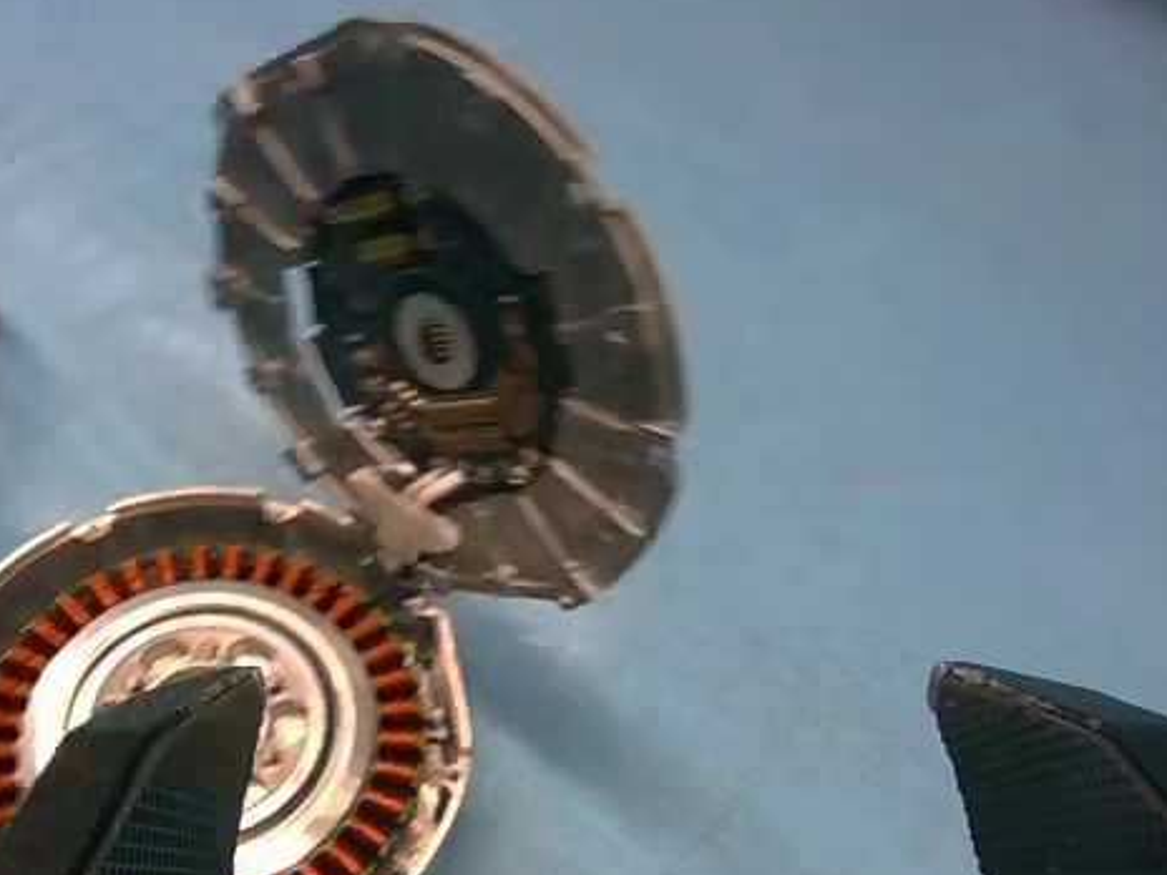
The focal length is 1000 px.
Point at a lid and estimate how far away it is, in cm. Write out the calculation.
Position in the image: (443, 297)
Endpoints: (311, 43), (596, 595)
Size in the image = √((596 − 311)² + (595 − 43)²) = 621 px
Real size ≈ 9.1 cm
Depth = focal length × real size ÷ size in the image = 1000 × 9.1 ÷ 621 = 14.7 cm
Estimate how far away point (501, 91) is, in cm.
12.5
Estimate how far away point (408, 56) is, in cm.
12.9
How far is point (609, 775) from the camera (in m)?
0.218
